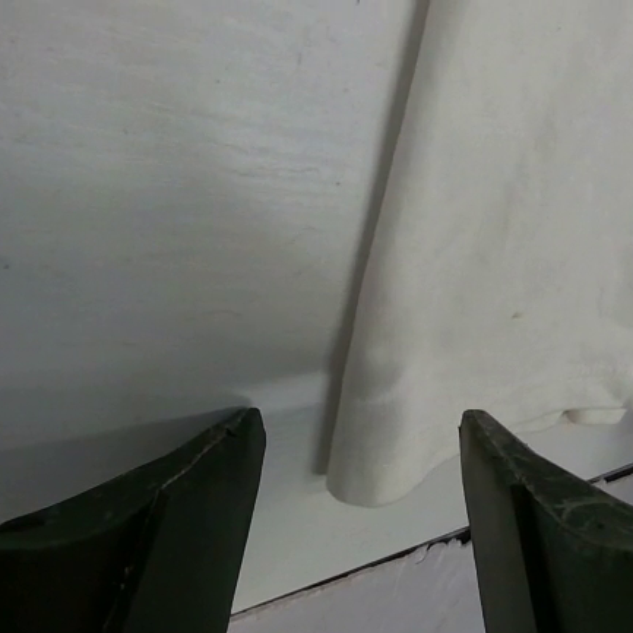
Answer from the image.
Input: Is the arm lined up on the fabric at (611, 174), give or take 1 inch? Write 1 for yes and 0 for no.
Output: 0
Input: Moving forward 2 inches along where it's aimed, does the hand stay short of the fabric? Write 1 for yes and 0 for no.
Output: 1
